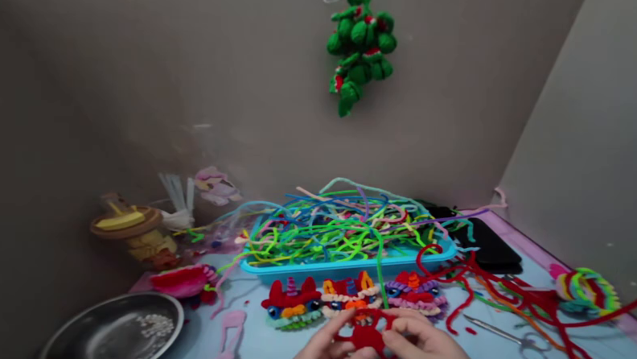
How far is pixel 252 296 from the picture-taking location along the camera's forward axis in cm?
39.1

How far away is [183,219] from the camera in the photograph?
54.0 cm

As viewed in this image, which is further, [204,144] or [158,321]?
[204,144]

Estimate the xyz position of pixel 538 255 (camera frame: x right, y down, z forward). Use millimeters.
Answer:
(420, 188, 416)

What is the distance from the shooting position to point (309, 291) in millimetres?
346

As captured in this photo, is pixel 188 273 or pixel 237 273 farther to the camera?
pixel 237 273

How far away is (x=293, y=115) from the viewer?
0.49 m

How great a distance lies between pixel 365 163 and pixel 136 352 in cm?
53.5

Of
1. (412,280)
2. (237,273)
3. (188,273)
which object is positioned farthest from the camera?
(237,273)

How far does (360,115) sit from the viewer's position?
49.2 cm

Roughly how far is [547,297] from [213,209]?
67.4cm

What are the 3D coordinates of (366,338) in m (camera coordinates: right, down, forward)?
(0.051, 0.225, 0.226)

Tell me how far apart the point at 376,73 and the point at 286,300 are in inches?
16.86

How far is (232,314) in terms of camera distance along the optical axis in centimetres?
35.3

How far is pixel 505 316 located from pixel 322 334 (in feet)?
0.92

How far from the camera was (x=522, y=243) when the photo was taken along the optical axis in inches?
18.03

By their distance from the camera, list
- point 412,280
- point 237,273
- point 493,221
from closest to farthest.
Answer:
point 412,280, point 237,273, point 493,221

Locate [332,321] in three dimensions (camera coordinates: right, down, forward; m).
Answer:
(0.013, 0.197, 0.230)

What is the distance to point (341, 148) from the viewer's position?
1.654 feet

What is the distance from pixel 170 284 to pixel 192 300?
0.209 feet

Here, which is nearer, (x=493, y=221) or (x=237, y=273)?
(x=237, y=273)

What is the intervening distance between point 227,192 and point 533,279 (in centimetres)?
59.6

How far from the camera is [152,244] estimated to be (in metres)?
0.42
